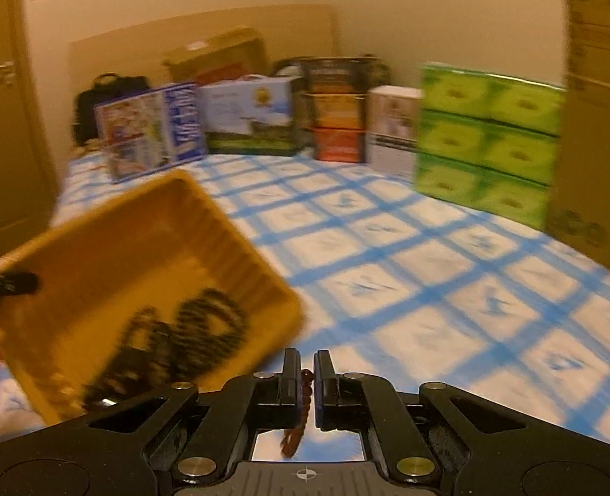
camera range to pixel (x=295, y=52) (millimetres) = 1735
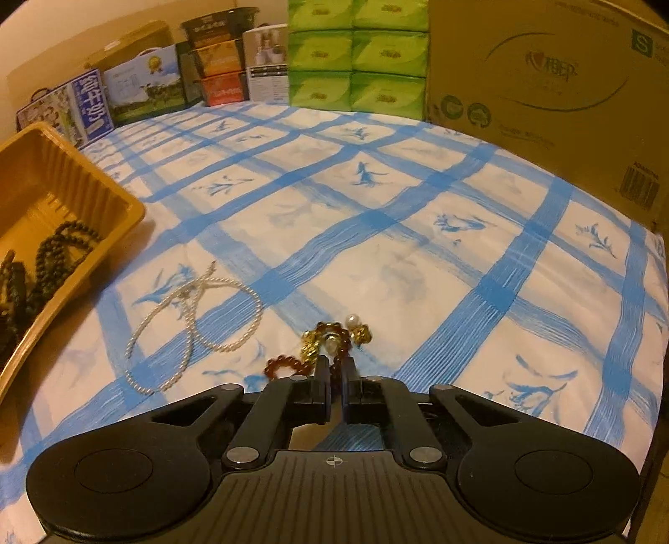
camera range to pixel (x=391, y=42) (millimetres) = 389
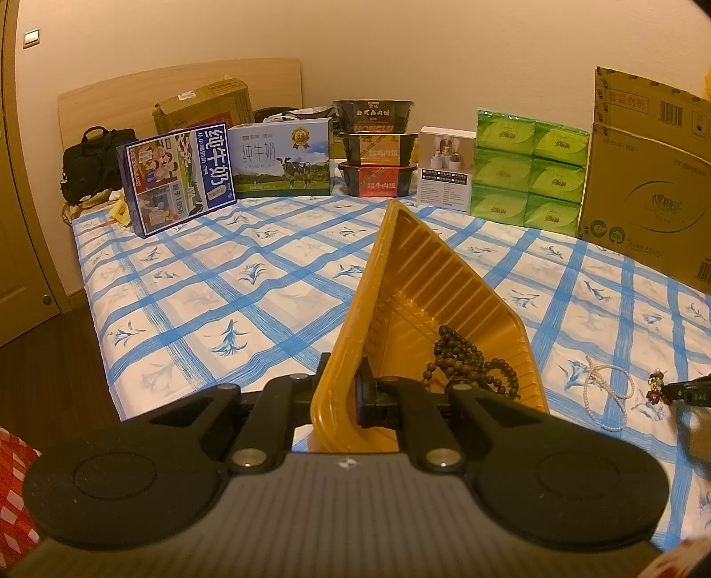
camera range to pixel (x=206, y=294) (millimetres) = 458
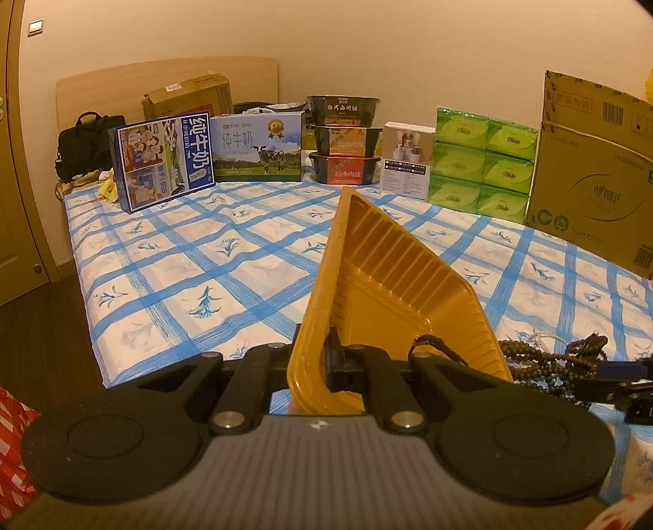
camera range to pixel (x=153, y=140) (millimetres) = 644
